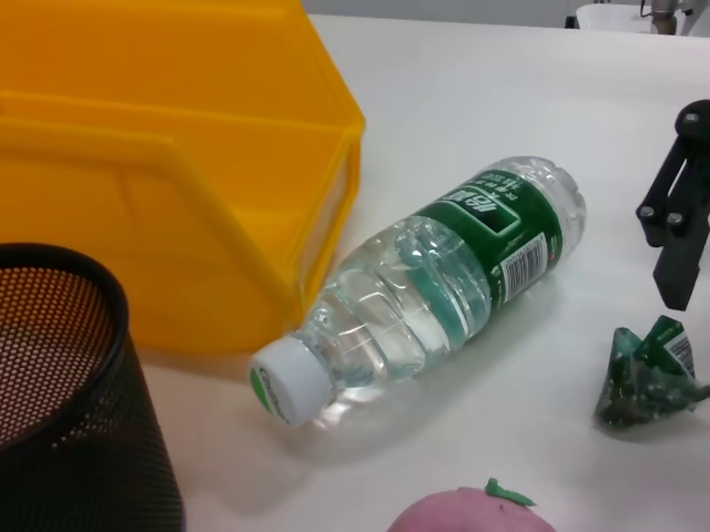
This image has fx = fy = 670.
The direct distance between point (109,84) and the crumpled green plastic wrapper @ (643,378) works out to 11.6 inches.
In camera coordinates, the crumpled green plastic wrapper @ (643,378) has a depth of 10.3 inches.
The extra depth of point (470,75) over point (376,172) is 4.2 inches.
Looking at point (109,84) and point (122,341), the one further back is point (109,84).
